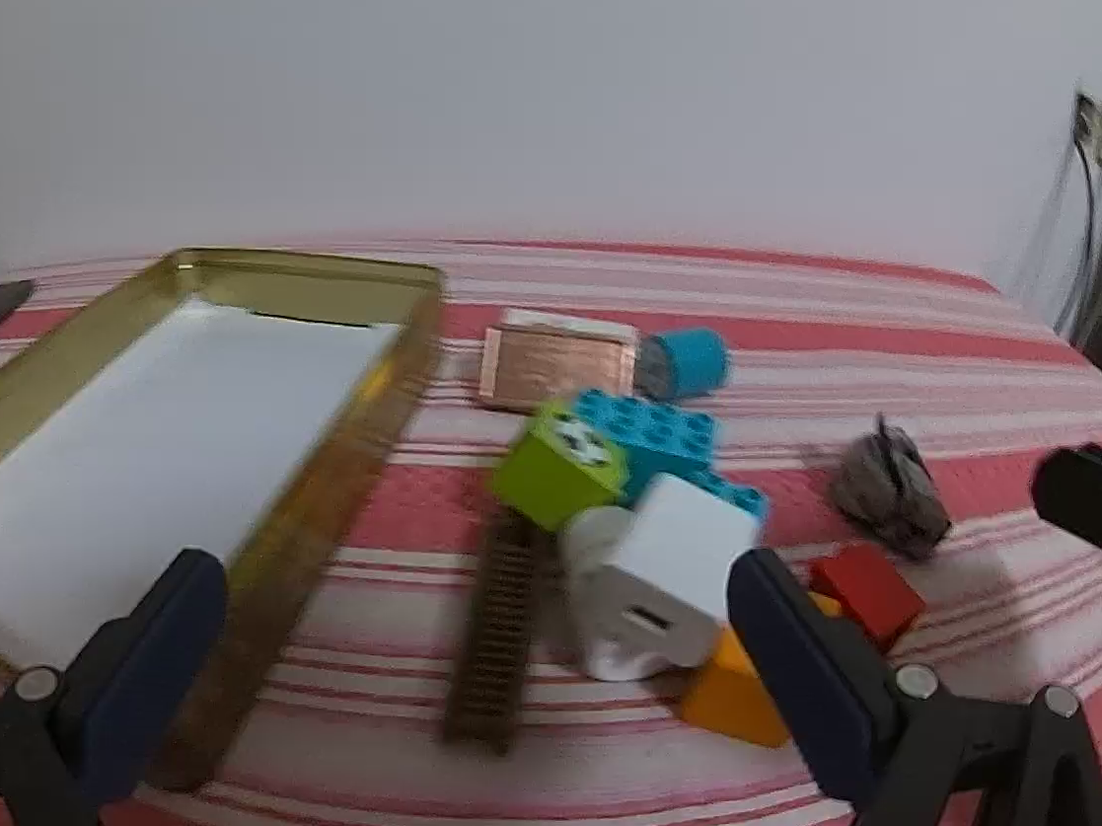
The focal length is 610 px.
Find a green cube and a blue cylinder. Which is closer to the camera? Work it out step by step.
Green cube: pixel (560, 471), depth ≈ 20.1 cm
Blue cylinder: pixel (681, 363), depth ≈ 29.0 cm
Comparison: 20.1 < 29.0
Answer: green cube
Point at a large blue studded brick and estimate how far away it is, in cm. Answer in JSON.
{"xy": [665, 439], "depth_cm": 22.2}
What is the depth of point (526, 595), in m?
0.19
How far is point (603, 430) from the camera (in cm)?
22.7
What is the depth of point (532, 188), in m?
0.50
